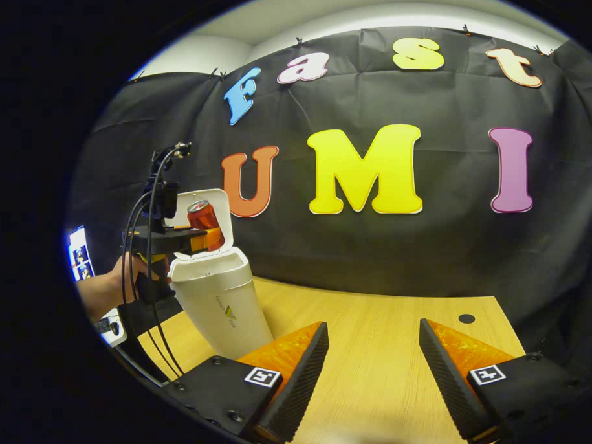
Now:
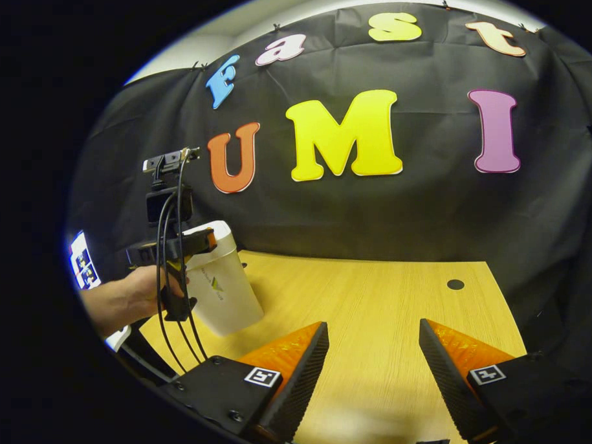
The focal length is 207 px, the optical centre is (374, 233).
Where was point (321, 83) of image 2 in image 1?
[345, 111]
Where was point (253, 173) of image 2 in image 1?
[268, 199]
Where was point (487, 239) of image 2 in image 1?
[497, 276]
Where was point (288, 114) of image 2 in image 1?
[309, 142]
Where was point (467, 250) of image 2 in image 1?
[478, 286]
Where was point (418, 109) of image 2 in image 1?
[439, 147]
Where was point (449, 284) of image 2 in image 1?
[461, 318]
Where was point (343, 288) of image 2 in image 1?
[357, 322]
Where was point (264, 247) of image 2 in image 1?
[275, 275]
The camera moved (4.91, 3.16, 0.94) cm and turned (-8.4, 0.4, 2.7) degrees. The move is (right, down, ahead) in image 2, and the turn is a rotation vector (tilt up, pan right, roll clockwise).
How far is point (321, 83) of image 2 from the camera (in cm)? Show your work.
Same point in image 1: (345, 111)
Lens distortion: too large to triangulate
Depth ≈ 49.0 cm
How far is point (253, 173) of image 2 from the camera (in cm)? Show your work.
Same point in image 1: (268, 199)
Lens distortion: too large to triangulate
Depth ≈ 64.1 cm
